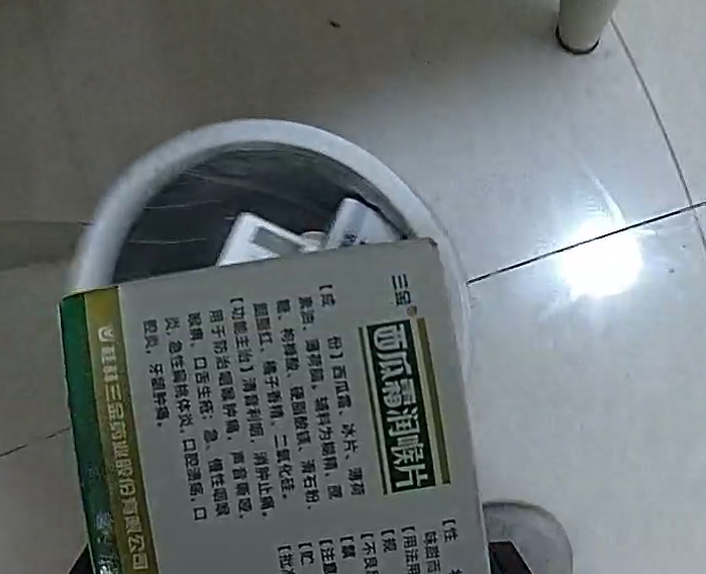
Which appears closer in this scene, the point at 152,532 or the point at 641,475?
the point at 152,532

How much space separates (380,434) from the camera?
0.301 ft

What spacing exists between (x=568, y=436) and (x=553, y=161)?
0.871 ft

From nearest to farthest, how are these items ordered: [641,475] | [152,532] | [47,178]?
[152,532]
[641,475]
[47,178]

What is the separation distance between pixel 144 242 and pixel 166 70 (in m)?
0.346

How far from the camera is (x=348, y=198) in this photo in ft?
1.345

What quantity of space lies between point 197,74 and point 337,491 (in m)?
0.658

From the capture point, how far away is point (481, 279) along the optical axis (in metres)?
0.595

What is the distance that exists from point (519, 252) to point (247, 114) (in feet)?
1.035

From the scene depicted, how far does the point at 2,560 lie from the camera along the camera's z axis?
30.05 inches

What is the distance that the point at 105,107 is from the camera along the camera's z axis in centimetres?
69.4

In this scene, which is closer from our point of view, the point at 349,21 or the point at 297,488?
the point at 297,488

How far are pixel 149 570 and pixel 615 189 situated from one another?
57.3 centimetres

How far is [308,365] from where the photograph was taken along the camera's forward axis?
3.64 inches

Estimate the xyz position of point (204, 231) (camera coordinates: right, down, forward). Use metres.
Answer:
(-0.107, -0.042, 0.449)

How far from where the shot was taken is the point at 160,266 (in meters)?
0.439

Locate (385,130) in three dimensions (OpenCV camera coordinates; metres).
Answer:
(0.034, -0.157, 0.616)

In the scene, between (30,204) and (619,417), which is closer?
(619,417)

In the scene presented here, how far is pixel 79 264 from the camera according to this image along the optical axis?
1.276ft

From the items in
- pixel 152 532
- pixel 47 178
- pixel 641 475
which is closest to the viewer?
pixel 152 532

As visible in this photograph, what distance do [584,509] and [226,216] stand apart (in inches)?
17.38

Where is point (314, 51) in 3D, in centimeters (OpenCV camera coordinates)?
(-3.6, -25.2, 63.1)

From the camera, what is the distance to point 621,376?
56.4 centimetres
